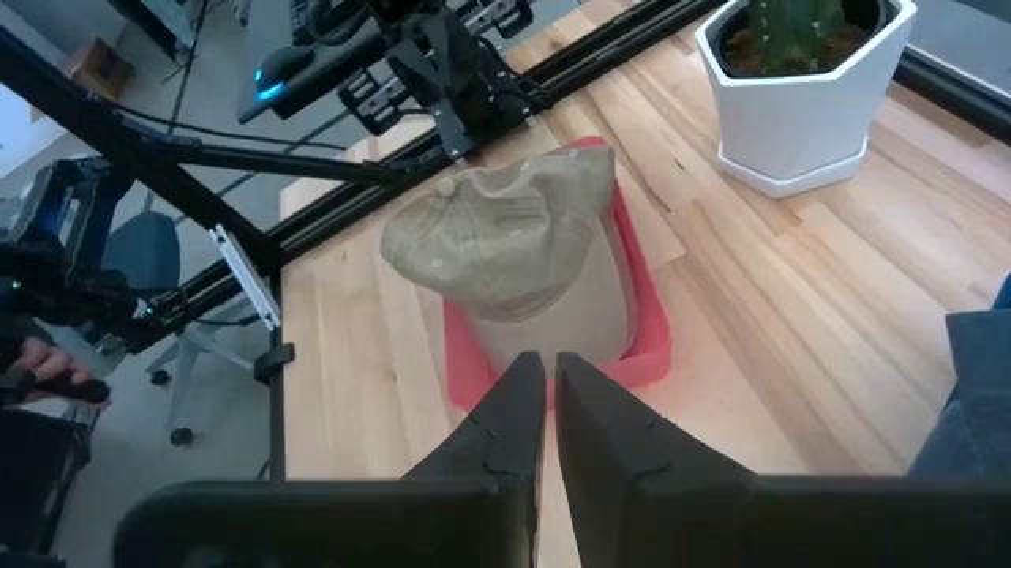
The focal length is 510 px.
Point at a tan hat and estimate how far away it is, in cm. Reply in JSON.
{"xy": [507, 242], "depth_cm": 39.7}
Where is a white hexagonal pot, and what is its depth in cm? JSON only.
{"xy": [795, 119], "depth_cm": 39.0}
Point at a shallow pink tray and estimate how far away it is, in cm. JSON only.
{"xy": [640, 368], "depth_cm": 39.8}
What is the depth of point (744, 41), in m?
0.420
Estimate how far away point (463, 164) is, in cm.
68.7
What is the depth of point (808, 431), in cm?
36.7
